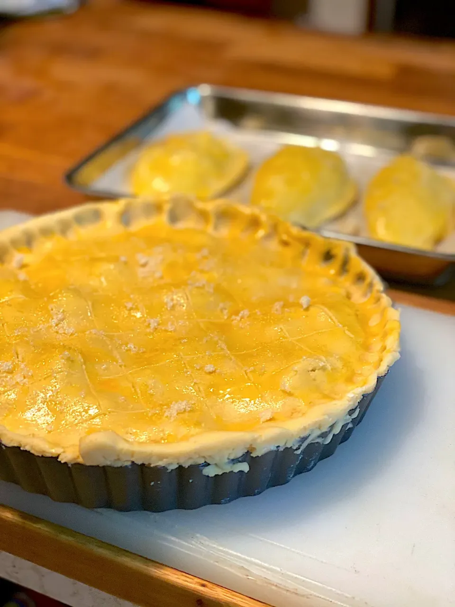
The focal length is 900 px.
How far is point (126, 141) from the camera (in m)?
0.95
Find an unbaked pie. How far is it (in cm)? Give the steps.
Location: (189, 166)
Edges: (132, 172), (247, 159)
Size in the image = sqrt((247 - 132)^2 + (172 - 159)^2) = 116 px
Physical size ≈ 12.0 cm
Depth = focal length * physical size / size in the image = 900 * 12.0 / 116 = 93.1 cm
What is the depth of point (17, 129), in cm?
99.3
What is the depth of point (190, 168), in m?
0.92
